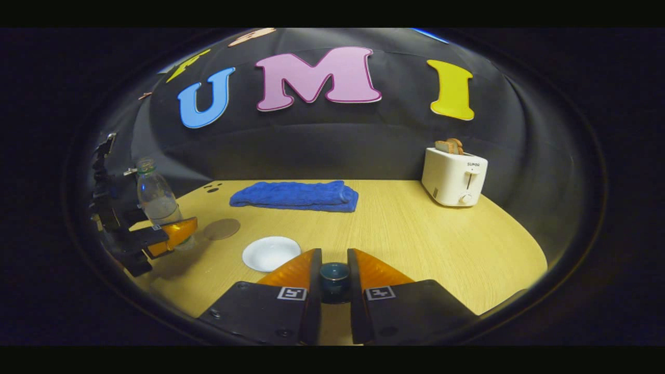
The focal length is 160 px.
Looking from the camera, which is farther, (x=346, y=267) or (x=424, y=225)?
(x=424, y=225)

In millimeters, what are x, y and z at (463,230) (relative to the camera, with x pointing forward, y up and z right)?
(241, -77, 287)

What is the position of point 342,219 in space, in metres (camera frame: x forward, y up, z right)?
(0.330, -0.049, 0.020)

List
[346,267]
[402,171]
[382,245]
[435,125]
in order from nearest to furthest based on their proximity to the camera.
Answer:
[346,267], [382,245], [435,125], [402,171]

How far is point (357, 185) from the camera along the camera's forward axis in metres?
0.503

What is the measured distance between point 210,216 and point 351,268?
0.457 metres

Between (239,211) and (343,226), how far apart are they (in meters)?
0.295

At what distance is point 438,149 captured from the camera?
377mm

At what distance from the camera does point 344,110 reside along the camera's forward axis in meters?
0.377

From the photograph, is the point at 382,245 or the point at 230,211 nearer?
the point at 382,245

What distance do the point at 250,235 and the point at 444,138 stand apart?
63.2 cm

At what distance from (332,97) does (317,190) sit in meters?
0.308

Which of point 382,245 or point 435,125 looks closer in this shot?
point 382,245

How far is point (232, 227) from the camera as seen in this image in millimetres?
307

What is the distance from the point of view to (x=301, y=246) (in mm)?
256

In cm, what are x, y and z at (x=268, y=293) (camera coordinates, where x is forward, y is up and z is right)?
(6.2, -5.6, -3.4)

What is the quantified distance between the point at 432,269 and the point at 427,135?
17.11 inches

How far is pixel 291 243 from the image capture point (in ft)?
0.759

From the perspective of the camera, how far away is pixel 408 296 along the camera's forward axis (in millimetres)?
57

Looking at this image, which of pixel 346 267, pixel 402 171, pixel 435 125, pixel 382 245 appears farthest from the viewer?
pixel 402 171

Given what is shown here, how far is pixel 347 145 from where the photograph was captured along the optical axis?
457 mm

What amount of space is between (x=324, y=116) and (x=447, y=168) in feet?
1.204

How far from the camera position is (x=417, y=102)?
0.315 meters
